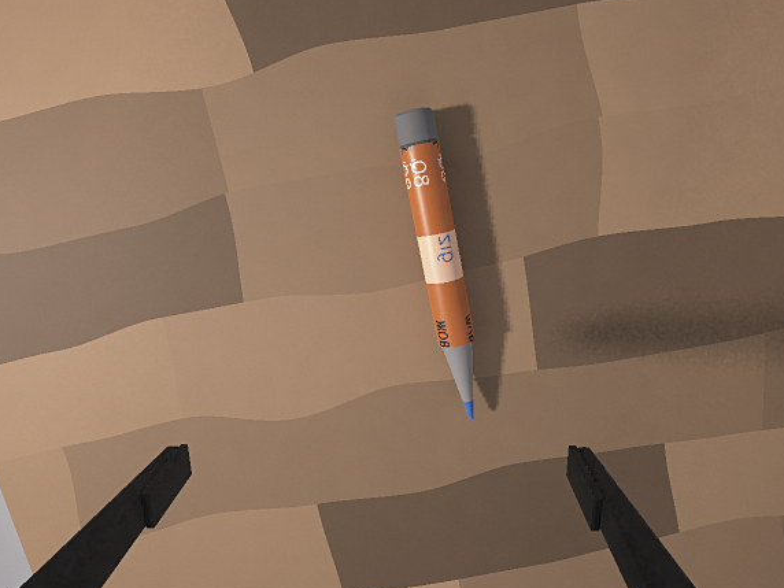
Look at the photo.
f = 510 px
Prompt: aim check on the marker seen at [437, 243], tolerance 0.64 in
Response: no

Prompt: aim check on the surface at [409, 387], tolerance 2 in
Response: yes

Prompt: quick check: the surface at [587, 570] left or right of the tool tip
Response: right

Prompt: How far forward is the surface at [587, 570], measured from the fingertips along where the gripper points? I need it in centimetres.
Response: 7.5

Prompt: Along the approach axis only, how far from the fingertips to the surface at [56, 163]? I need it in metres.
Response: 0.083

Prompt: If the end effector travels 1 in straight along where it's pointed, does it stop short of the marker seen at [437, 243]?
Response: yes

